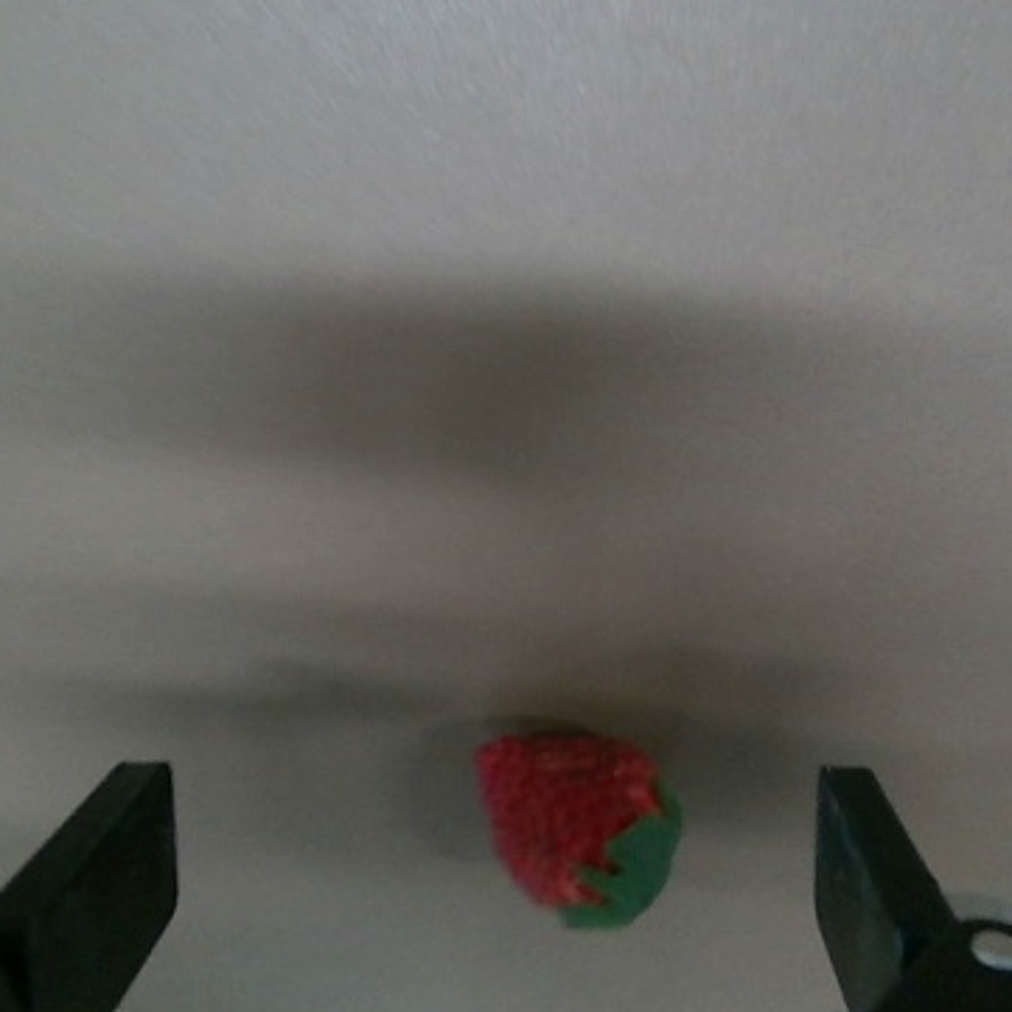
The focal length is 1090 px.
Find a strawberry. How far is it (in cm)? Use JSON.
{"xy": [587, 817], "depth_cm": 18.3}
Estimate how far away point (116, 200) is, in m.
0.179
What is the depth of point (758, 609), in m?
0.199
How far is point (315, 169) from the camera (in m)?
0.179
